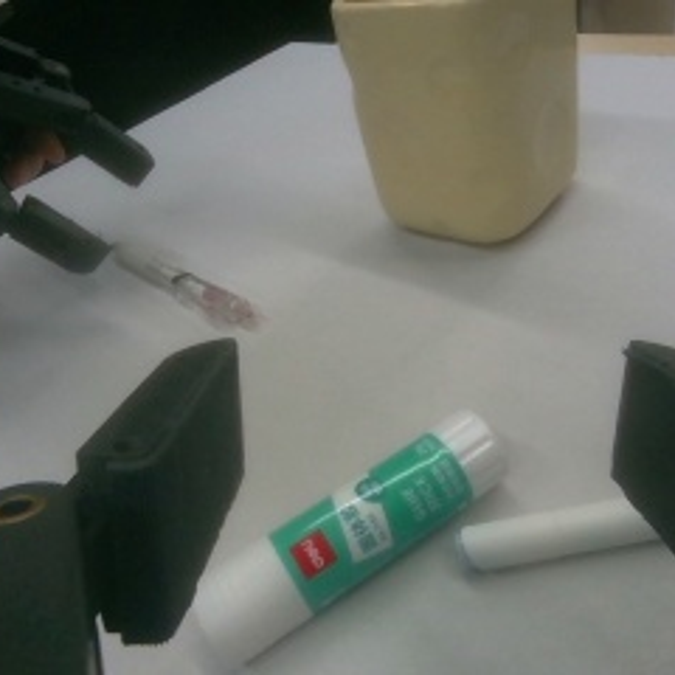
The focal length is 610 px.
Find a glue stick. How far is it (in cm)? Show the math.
Pixel: (338, 541)
Opposite edges: (204, 633), (494, 439)
Size in the image = sqrt((494 - 204)**2 + (633 - 439)**2) = 349 px
True size ~ 9.5 cm
Distance = focal length * true size / size in the image = 610 * 9.5 / 349 = 16.6 cm
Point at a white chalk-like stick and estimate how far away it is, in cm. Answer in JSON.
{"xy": [538, 538], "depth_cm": 16.7}
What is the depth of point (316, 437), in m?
0.227
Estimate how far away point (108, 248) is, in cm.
29.0
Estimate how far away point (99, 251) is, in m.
0.287
